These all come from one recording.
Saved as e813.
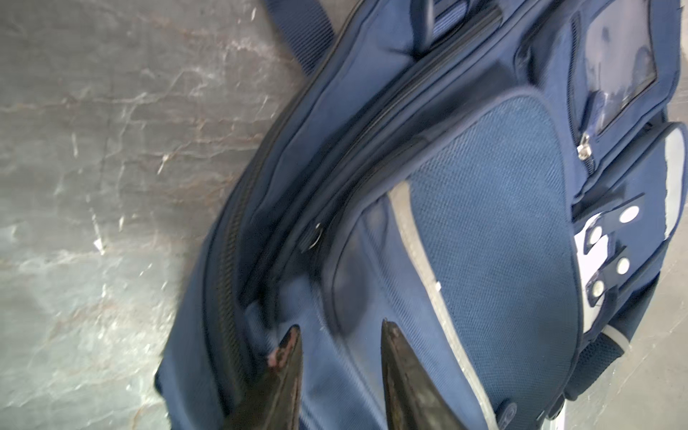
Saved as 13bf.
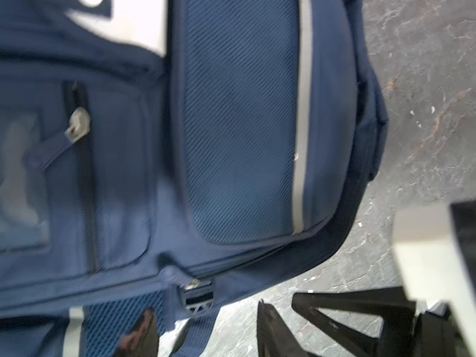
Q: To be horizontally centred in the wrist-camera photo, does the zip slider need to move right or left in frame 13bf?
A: Right
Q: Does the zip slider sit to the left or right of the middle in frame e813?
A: Right
